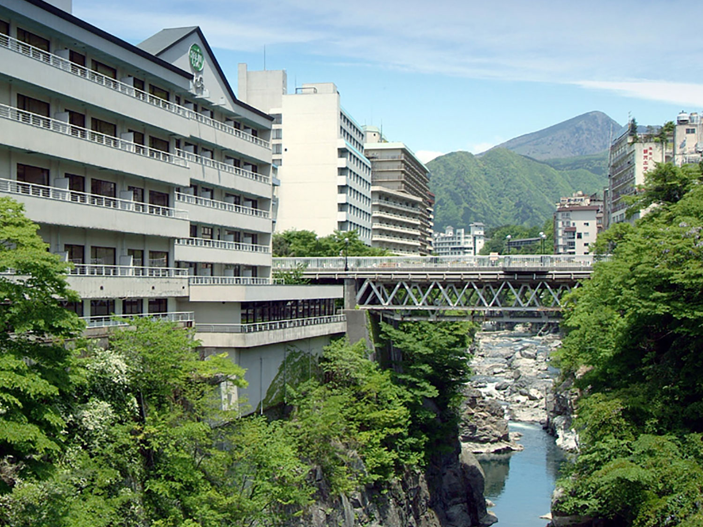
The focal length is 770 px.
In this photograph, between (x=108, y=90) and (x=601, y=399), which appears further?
(x=601, y=399)

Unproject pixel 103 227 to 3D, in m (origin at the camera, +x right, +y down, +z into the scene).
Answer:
(-11.73, -1.71, 36.26)

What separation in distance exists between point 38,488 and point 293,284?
3601 centimetres

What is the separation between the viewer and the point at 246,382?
114ft

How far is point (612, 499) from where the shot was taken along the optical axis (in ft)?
128

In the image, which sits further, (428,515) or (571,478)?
(428,515)

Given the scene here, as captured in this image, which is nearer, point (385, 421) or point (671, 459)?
point (671, 459)

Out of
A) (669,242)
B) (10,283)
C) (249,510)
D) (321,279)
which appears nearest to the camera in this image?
(10,283)

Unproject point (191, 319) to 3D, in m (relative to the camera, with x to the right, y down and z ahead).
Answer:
(-8.85, 3.08, 42.48)

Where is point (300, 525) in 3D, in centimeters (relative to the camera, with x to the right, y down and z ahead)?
(-263, 1353, 3987)

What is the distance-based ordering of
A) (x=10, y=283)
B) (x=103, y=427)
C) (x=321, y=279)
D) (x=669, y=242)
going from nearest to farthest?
1. (x=10, y=283)
2. (x=103, y=427)
3. (x=669, y=242)
4. (x=321, y=279)

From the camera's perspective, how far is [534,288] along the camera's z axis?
68126 millimetres

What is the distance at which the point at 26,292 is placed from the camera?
22447 millimetres

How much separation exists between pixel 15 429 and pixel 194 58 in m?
31.5

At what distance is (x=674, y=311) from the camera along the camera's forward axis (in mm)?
39969

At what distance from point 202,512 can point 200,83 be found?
87.9ft

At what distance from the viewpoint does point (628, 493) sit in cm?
3790

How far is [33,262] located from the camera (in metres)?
21.7

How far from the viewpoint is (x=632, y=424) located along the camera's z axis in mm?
41798

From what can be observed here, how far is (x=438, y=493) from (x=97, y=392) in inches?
1633

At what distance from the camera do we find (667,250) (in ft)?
134

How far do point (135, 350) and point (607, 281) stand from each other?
102ft

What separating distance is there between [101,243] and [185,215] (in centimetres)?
801
